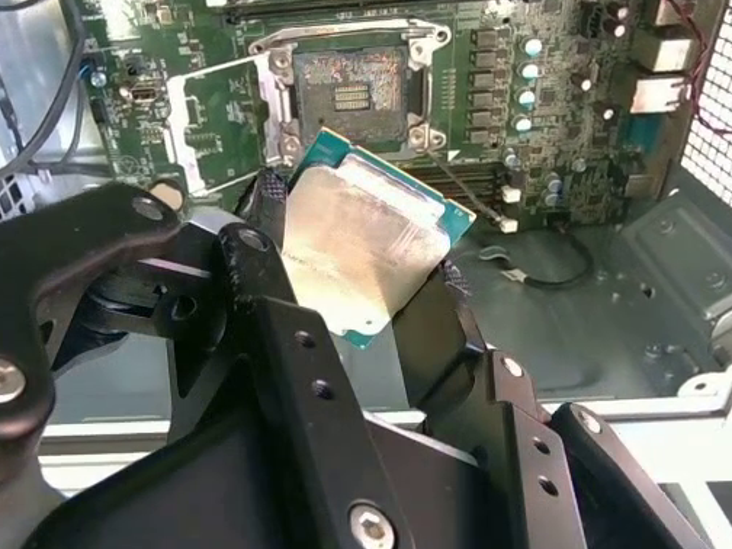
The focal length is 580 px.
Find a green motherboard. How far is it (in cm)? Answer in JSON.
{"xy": [480, 51], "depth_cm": 29.2}
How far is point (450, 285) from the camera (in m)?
0.143
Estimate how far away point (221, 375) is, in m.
0.094
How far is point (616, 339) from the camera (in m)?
0.274
